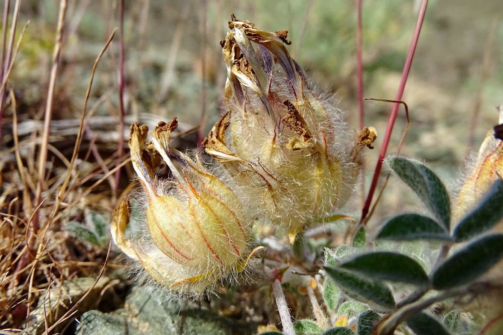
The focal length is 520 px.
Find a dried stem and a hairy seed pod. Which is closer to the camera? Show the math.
Dried stem: at (83, 119), depth ≈ 11.0 cm
Hairy seed pod: at (281, 133), depth ≈ 8.6 cm
Comparison: 8.6 < 11.0
Closer: hairy seed pod
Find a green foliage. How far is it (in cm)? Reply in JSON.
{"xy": [387, 268], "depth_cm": 6.2}
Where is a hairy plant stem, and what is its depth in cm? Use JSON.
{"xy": [286, 319], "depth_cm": 8.3}
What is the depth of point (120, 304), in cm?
10.3
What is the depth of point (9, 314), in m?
0.092
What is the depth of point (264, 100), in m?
0.084
